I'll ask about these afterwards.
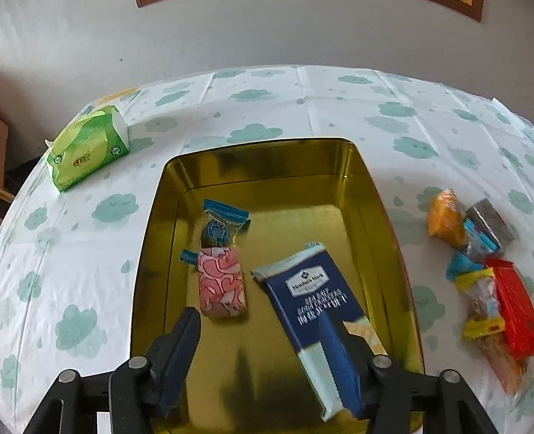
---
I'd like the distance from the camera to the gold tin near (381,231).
Roughly 0.176 m
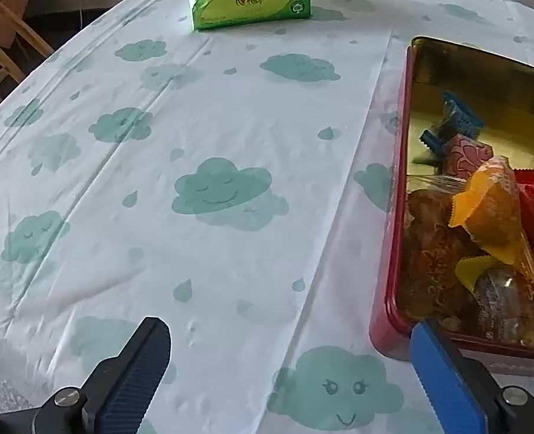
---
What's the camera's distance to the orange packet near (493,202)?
Roughly 0.139 m
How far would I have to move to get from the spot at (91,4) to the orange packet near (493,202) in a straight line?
Roughly 2.198 m
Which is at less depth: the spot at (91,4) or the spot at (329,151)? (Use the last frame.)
The spot at (329,151)
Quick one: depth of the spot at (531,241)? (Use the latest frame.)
Roughly 0.167 m
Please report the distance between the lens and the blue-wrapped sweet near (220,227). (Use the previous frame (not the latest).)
Roughly 0.206 m
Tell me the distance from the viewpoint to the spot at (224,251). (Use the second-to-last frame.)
Roughly 0.184 m
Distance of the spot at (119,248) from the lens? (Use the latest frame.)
Roughly 0.224 m
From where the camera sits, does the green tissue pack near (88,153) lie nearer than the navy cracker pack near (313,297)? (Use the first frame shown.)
Nope
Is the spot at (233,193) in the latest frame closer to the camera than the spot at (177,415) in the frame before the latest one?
Nope
